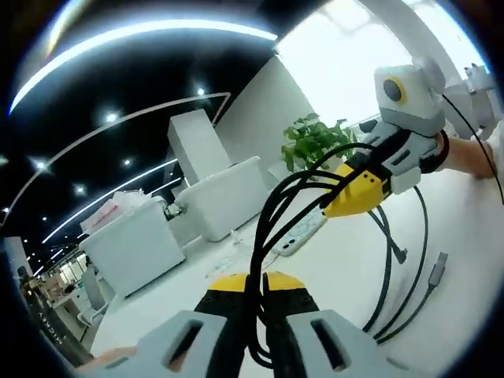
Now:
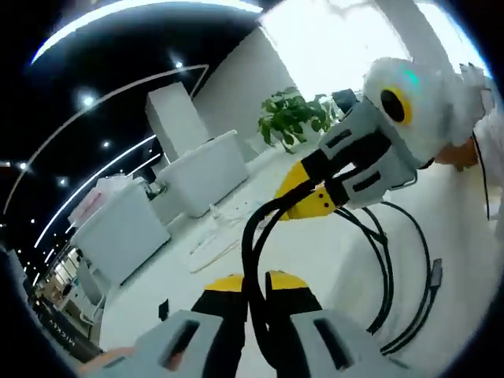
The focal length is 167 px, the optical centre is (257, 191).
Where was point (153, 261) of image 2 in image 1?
[164, 280]
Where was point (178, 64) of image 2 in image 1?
[200, 90]
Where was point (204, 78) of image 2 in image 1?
[225, 106]
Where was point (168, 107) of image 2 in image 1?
[191, 132]
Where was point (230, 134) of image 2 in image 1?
[253, 160]
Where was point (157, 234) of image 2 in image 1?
[172, 254]
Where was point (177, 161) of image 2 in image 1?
[198, 184]
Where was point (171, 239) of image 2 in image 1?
[186, 261]
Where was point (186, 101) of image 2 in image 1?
[208, 127]
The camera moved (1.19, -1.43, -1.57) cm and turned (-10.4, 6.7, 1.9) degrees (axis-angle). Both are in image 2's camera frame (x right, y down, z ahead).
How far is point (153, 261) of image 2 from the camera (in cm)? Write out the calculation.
In image 1: (164, 280)
Lens distortion: too large to triangulate
Depth ≈ 48.9 cm
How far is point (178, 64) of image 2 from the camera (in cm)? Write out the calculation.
In image 1: (200, 90)
Lens distortion: too large to triangulate
Depth ≈ 195.9 cm
